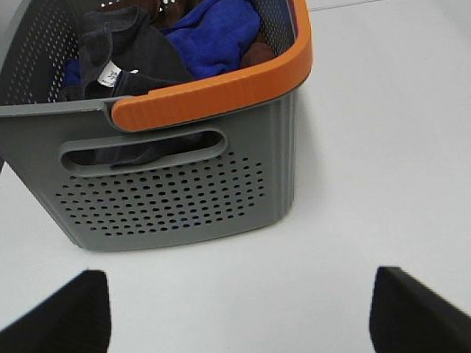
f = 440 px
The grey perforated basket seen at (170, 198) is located 26.1 cm from the end effector's fingertips.
